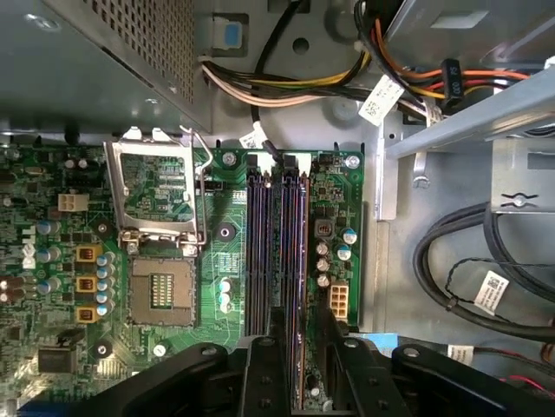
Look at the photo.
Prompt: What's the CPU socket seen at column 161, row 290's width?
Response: 0.039 metres.

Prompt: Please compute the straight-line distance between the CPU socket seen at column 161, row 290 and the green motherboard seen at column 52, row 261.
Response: 0.071 metres.

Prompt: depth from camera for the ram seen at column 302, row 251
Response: 0.190 metres.

